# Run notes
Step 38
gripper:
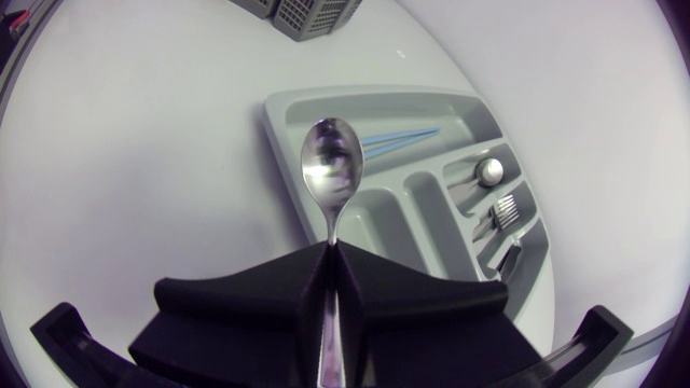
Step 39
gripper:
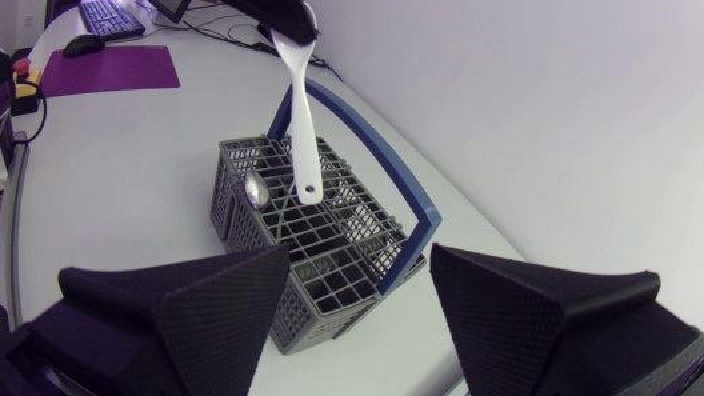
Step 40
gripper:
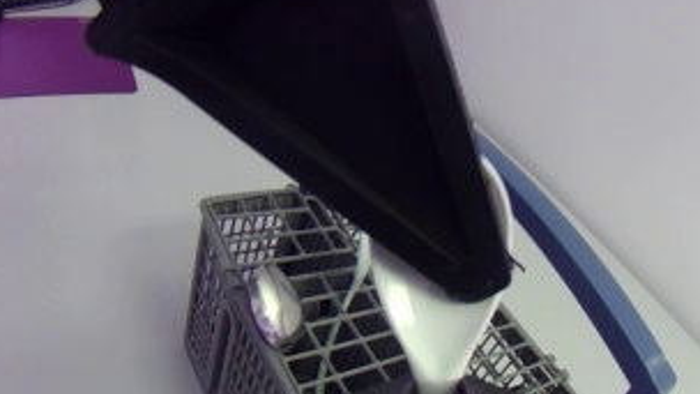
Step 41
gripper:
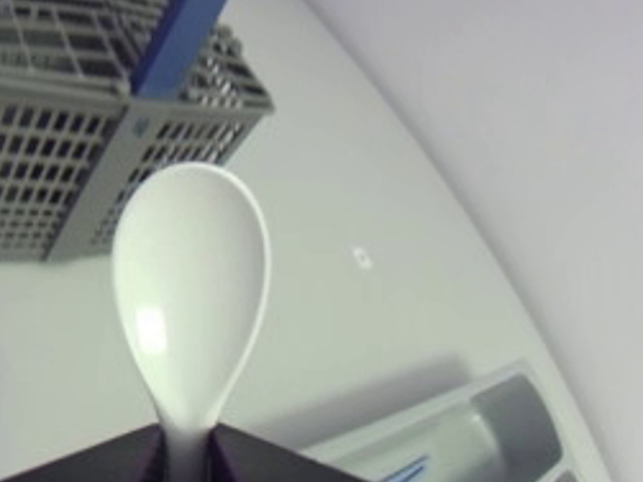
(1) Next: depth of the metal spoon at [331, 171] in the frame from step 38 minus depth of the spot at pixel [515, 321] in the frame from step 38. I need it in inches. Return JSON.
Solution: {"answer_in": -2.5}
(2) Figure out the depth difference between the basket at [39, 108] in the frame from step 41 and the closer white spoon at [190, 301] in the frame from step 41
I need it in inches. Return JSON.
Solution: {"answer_in": 3.5}
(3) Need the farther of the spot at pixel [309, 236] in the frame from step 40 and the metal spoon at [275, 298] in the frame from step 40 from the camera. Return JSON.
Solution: {"answer": "spot at pixel [309, 236] in the frame from step 40"}
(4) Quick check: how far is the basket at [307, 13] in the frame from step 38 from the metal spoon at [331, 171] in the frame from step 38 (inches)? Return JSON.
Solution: {"answer_in": 9.2}
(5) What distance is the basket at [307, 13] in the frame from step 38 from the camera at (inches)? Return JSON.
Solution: {"answer_in": 9.3}
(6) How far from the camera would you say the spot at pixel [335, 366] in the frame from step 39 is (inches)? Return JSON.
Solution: {"answer_in": 12.0}
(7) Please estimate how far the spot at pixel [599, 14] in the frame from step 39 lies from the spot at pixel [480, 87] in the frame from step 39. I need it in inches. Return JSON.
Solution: {"answer_in": 14.3}
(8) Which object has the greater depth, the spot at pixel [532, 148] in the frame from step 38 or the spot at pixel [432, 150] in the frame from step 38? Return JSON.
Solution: {"answer": "spot at pixel [532, 148] in the frame from step 38"}
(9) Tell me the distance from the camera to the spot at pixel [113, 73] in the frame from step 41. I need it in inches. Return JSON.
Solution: {"answer_in": 8.3}
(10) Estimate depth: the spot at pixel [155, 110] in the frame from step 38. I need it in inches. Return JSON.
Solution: {"answer_in": 6.0}
